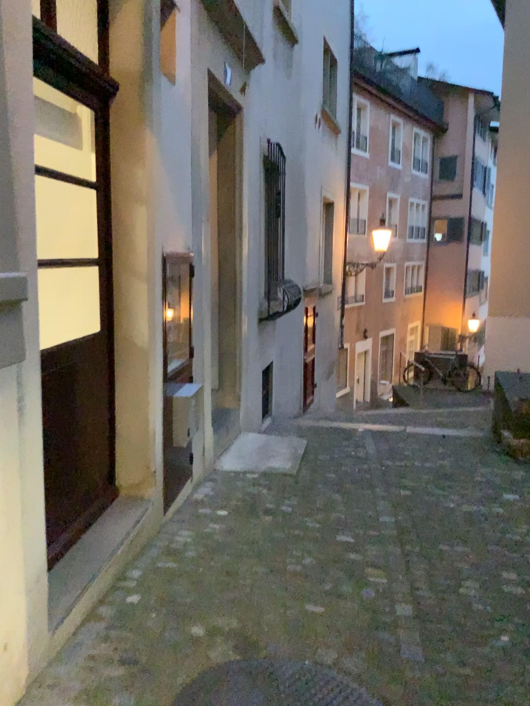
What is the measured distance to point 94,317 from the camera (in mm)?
3135

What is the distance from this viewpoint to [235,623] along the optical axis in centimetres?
234

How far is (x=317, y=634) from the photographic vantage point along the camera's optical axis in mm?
2291

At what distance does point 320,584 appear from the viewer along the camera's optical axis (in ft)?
8.87

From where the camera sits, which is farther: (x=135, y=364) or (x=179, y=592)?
(x=135, y=364)

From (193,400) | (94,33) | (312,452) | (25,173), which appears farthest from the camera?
(312,452)

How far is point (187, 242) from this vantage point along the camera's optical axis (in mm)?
3676

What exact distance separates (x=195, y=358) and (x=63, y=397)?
143 cm

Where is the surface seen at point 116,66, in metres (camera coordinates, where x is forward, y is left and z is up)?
(2.83, 0.71, 1.34)

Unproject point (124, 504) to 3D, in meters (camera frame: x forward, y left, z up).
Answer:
(3.06, 0.73, -0.83)

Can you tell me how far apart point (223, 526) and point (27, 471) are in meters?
1.76

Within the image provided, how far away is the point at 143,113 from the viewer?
2.86 meters

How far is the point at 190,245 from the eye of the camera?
373 cm

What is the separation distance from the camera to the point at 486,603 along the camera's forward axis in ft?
8.60

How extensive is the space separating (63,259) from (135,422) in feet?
3.08

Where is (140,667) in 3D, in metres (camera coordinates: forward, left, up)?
(2.02, 0.42, -1.11)

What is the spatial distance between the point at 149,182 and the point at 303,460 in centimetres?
264

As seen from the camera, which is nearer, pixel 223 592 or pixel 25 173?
pixel 25 173

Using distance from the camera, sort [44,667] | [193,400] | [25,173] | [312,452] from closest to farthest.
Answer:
[25,173]
[44,667]
[193,400]
[312,452]

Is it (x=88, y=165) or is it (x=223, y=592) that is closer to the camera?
(x=223, y=592)

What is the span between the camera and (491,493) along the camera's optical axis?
163 inches

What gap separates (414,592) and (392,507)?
44.5 inches

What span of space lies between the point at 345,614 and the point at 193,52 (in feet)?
10.9
